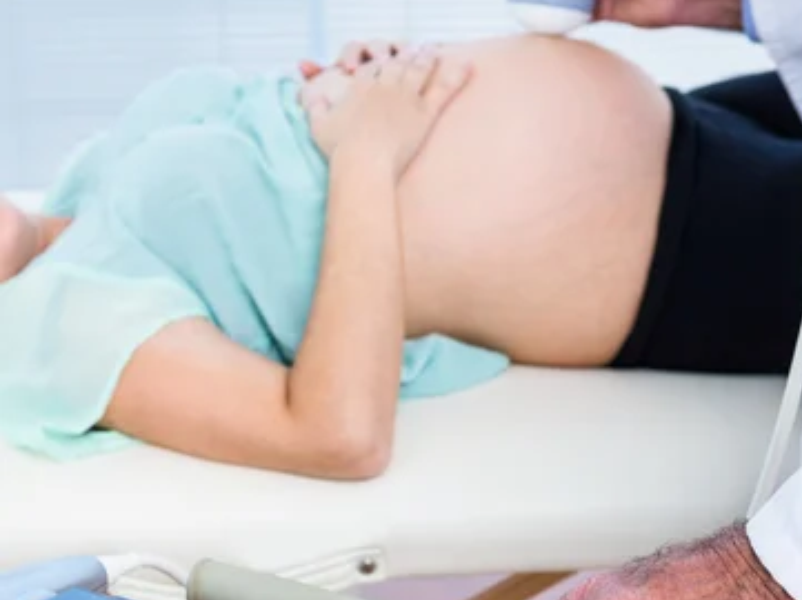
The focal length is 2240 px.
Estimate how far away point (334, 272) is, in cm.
163.1
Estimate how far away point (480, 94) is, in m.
1.783
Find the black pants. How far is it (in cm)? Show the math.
Location: (729, 234)
Edge pixels: (705, 372), (756, 74)
Size in the image = sqrt((756 - 705)**2 + (372 - 74)**2) = 302 px
Real size ~ 23.4 cm
Depth = focal length * real size / size in the image = 2240 * 23.4 / 302 = 173.6 cm
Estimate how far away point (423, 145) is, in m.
1.751
